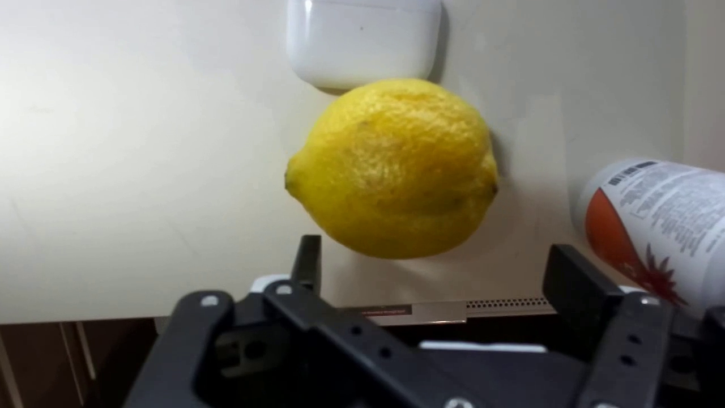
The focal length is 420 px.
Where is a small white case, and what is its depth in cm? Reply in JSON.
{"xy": [363, 46], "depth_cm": 16.1}
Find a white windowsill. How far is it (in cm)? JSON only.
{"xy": [142, 198], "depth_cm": 19.5}
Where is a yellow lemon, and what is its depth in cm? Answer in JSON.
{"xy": [394, 169], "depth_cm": 13.2}
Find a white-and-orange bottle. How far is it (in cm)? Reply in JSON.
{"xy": [662, 227], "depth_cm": 13.3}
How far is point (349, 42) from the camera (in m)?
0.161
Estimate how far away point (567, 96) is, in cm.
18.0
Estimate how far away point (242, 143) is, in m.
0.188
